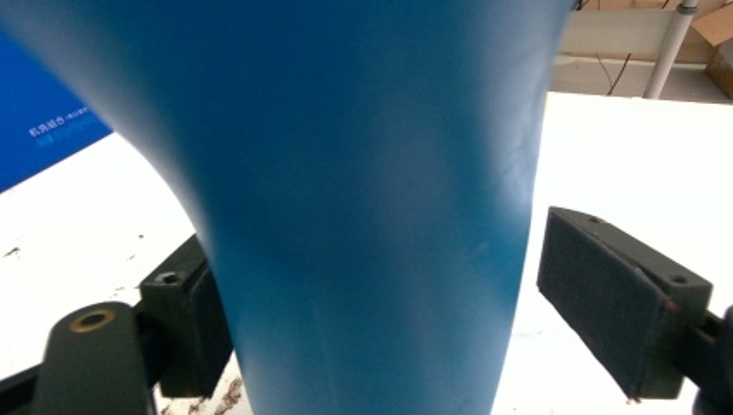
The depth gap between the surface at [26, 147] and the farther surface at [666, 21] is 1140 mm.
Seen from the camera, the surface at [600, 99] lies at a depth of 334 mm.
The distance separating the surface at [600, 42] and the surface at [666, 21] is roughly 217 mm.
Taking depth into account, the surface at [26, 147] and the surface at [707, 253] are 433 mm apart.
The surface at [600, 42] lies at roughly 1578 mm from the camera.
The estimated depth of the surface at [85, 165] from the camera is 296 mm.
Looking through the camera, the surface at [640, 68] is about 1754 mm away.
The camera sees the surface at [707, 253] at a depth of 174 mm.
